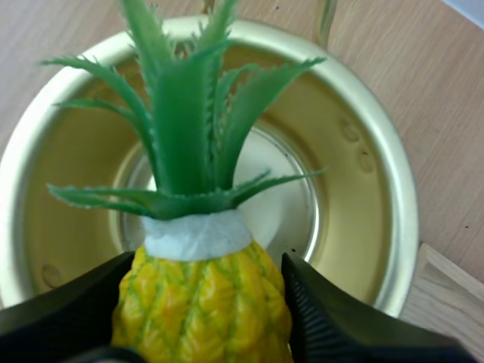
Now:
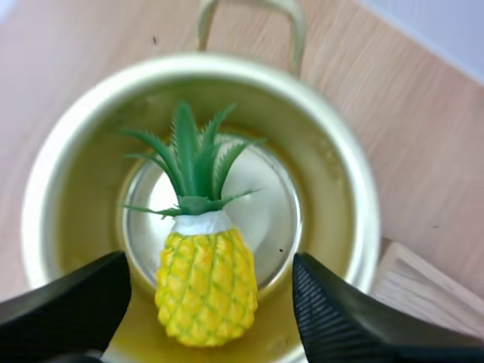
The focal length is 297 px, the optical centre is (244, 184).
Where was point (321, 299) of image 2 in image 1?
on the gripper
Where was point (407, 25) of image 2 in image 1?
out of view
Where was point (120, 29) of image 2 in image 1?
out of view
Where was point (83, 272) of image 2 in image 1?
on the gripper
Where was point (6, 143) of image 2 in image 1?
out of view
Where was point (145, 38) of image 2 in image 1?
out of view
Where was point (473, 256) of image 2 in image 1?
out of view
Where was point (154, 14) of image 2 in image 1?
out of view
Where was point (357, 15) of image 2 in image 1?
out of view
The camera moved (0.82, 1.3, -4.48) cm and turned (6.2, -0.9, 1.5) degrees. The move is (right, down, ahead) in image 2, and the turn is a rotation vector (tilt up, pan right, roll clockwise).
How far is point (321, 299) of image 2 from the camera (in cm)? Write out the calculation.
Same point in image 1: it moves with the camera, so can't triangulate
Depth: about 8.5 cm
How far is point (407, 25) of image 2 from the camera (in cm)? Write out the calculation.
Same point in image 1: out of view, so can't triangulate
Depth: about 28.1 cm
